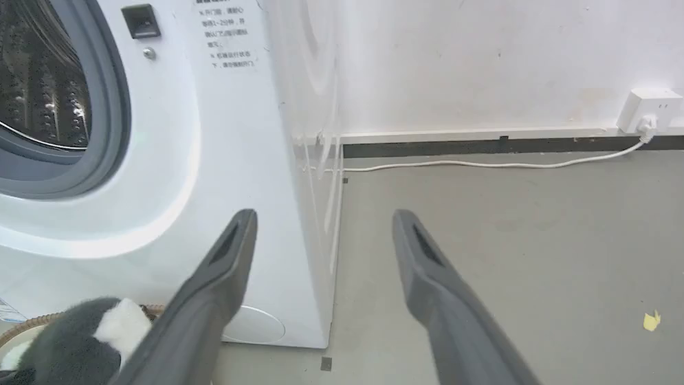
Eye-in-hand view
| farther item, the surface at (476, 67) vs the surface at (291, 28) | the surface at (476, 67) |
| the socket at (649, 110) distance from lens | 76 centimetres |
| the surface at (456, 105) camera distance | 80 centimetres |
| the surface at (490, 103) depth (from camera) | 79 centimetres |
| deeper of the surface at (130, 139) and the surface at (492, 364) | the surface at (130, 139) |
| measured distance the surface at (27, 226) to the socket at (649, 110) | 116 centimetres |
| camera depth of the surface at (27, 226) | 39 centimetres |
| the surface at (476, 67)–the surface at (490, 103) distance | 10 centimetres |
